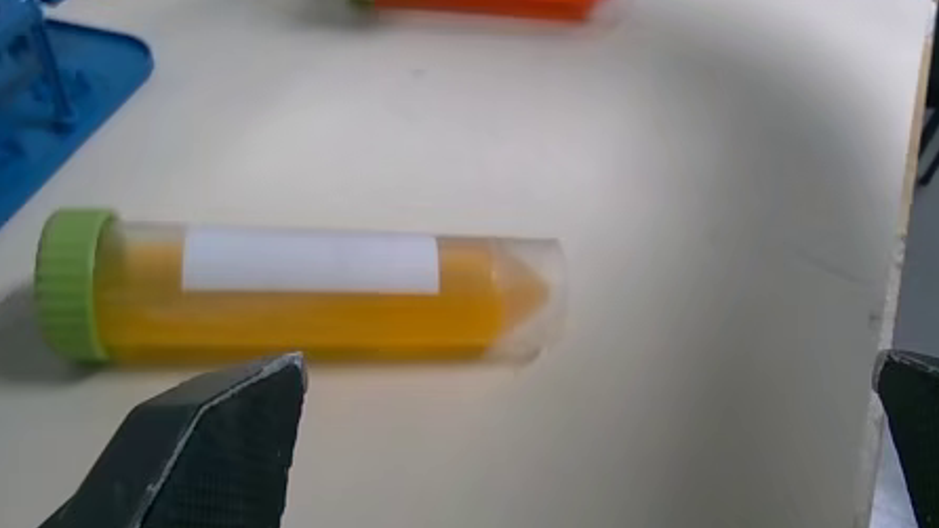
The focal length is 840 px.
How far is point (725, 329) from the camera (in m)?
0.232
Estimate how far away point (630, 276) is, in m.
0.242
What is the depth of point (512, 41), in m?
0.326
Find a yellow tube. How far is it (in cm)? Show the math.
Location: (161, 293)
Opposite edges: (36, 282), (561, 316)
Size in the image = √((561 − 36)² + (316 − 282)²) = 526 px
Real size ≈ 12.5 cm
Depth = focal length × real size ÷ size in the image = 840 × 12.5 ÷ 526 = 20.0 cm
